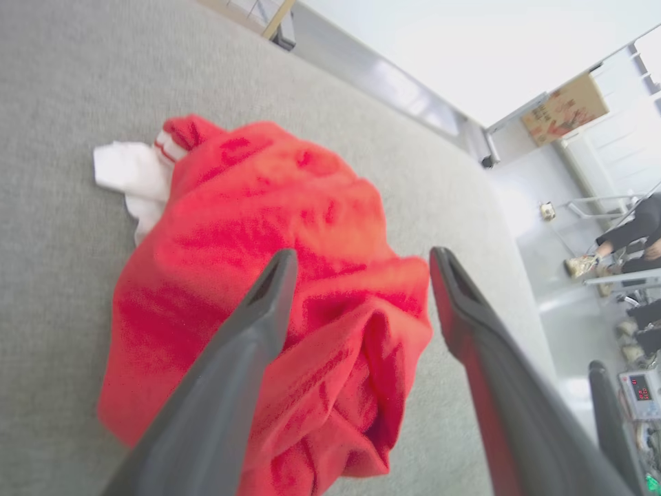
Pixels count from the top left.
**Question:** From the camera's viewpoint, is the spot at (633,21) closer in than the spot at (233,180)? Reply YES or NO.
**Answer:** NO

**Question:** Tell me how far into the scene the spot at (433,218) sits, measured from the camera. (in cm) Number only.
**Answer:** 39.1

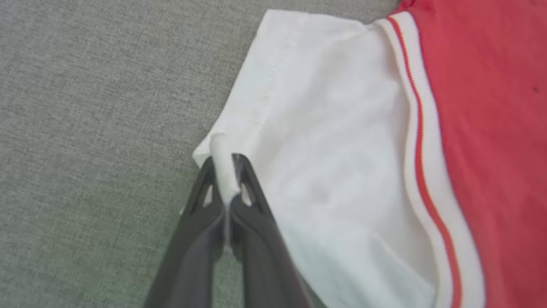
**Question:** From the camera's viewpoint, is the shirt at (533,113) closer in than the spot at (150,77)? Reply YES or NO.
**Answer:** NO

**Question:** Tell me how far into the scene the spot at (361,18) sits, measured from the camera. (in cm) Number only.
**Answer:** 17.3

